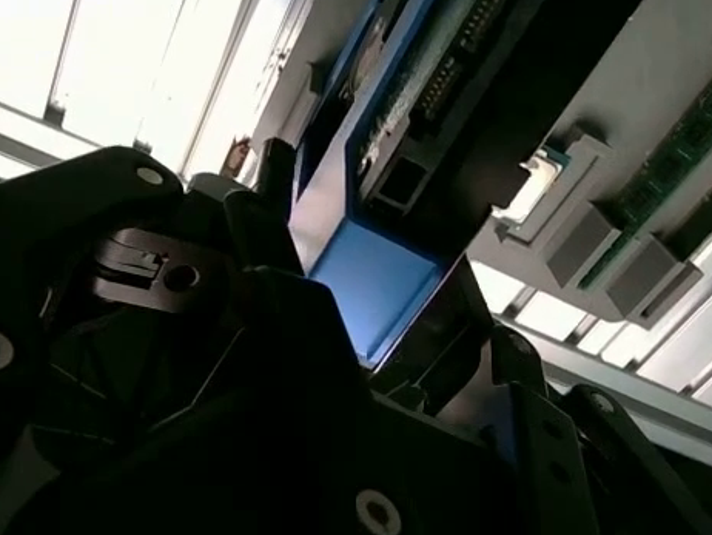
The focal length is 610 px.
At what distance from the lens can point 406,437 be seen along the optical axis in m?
0.088

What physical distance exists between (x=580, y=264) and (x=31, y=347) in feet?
0.811

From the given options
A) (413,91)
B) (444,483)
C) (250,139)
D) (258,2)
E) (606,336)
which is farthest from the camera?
(606,336)

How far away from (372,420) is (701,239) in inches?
9.93

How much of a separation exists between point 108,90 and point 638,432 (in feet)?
0.761

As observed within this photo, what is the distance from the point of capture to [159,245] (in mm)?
100

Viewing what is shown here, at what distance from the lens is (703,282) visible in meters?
0.317

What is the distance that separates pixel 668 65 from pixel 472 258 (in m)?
0.111

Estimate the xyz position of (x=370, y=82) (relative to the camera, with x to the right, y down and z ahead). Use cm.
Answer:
(0.3, -4.6, 15.0)

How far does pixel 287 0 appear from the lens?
0.779 feet

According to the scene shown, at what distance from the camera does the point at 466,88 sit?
0.103 metres

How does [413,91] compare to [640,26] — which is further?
[640,26]

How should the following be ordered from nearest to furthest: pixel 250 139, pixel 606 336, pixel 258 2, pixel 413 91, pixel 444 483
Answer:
pixel 444 483 → pixel 413 91 → pixel 258 2 → pixel 250 139 → pixel 606 336

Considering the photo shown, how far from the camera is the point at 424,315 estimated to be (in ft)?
0.434

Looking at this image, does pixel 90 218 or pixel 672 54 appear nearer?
pixel 90 218

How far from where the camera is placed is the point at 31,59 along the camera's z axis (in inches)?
9.53

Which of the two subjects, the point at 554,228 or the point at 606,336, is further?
the point at 606,336

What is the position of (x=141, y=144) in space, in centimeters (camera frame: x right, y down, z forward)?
(-9.6, -5.5, 26.5)

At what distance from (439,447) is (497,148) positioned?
0.170 ft

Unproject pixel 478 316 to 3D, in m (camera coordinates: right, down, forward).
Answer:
(0.026, 0.010, 0.131)

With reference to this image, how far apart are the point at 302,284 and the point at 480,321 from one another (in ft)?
0.159

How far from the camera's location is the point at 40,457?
2.59 inches

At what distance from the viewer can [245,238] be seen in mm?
108
